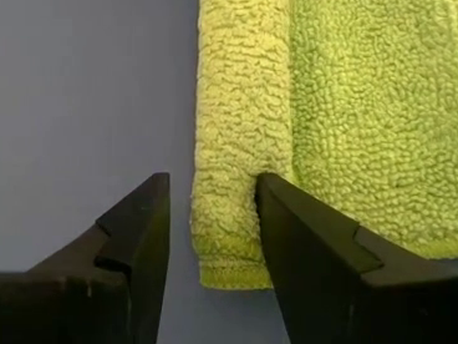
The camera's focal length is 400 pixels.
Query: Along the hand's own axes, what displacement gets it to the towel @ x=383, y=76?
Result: 0.061 meters right; 0.023 meters up; 0.038 meters forward
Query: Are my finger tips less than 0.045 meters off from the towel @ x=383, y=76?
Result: no
